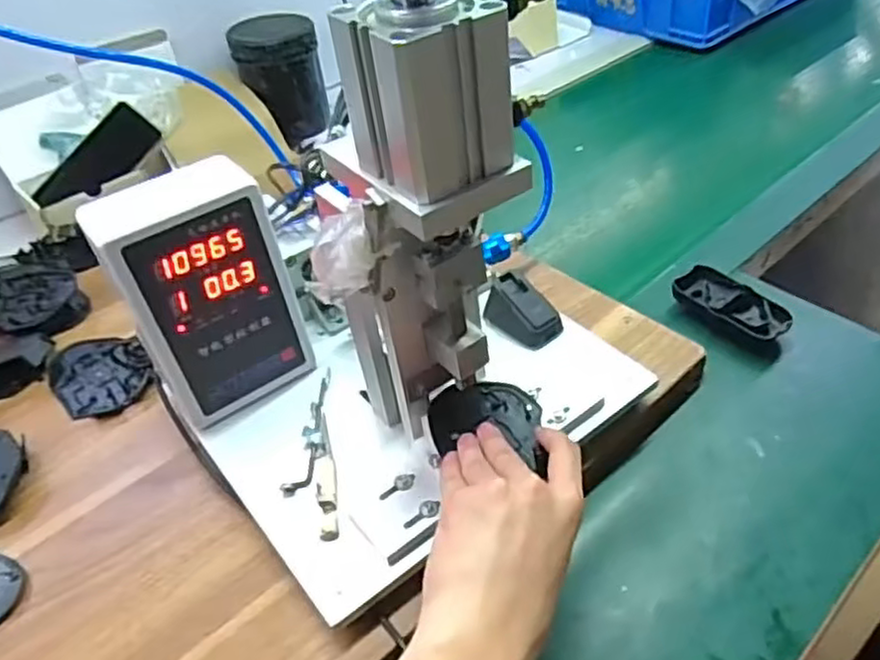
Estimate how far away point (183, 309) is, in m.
0.499
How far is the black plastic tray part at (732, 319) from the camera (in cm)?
67.8
